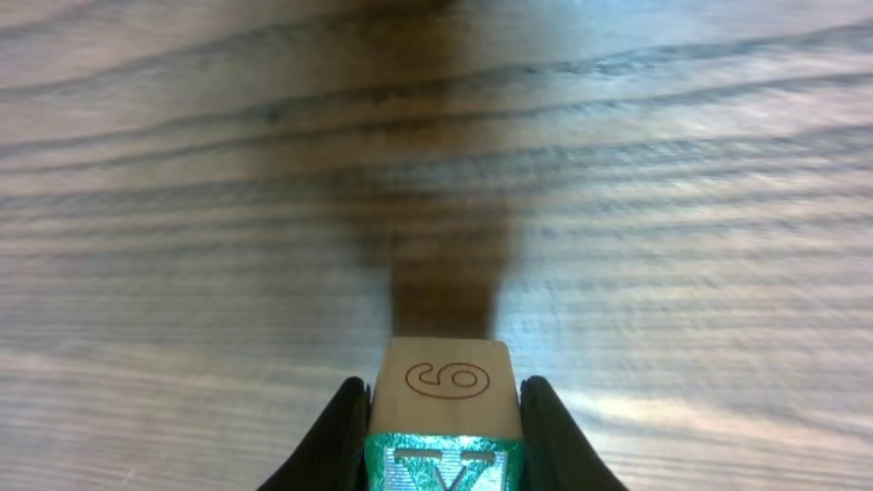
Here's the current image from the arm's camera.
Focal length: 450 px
From the image, estimate how long the red drawing really is. 0.7 inches.
Estimate the distance between the camera and the block. 3.0 inches.
